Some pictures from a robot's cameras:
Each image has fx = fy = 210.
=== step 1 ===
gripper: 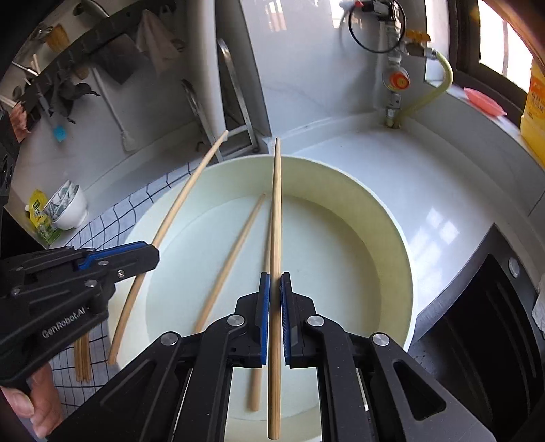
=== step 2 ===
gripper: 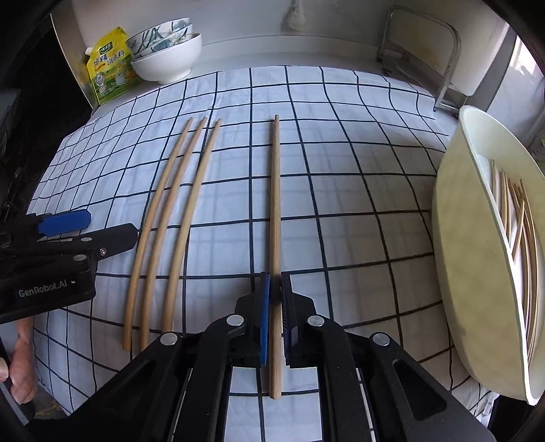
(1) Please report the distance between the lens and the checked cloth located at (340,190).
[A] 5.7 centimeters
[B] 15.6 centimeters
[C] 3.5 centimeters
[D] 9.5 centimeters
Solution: [B] 15.6 centimeters
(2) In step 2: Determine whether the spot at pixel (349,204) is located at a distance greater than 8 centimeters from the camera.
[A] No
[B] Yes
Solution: [B] Yes
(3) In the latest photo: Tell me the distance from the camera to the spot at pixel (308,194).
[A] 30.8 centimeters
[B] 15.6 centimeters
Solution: [B] 15.6 centimeters
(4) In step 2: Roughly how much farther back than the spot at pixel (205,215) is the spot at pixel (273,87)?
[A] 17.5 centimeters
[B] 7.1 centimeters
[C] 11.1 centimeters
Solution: [B] 7.1 centimeters
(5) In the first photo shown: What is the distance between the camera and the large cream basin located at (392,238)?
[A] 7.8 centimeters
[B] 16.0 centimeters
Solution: [B] 16.0 centimeters
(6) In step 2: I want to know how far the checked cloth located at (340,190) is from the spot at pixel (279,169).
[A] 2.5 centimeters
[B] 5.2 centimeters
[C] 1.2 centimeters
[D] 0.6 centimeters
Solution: [B] 5.2 centimeters
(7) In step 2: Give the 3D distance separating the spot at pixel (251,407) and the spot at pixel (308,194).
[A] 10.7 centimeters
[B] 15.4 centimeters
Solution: [B] 15.4 centimeters
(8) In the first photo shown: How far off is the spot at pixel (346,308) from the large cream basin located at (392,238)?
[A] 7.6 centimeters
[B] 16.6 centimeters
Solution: [A] 7.6 centimeters
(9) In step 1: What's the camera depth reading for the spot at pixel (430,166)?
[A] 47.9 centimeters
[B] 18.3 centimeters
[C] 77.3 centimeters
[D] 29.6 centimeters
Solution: [D] 29.6 centimeters
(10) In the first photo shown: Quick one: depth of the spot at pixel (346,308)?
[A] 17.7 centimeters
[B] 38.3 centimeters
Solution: [A] 17.7 centimeters
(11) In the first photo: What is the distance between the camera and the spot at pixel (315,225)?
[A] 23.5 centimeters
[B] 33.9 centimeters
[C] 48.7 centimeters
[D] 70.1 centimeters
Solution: [A] 23.5 centimeters
